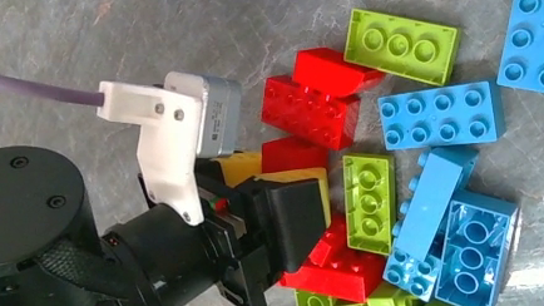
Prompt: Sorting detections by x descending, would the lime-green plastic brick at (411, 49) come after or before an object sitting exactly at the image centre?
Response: before

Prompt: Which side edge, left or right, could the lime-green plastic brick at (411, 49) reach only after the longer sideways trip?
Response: left

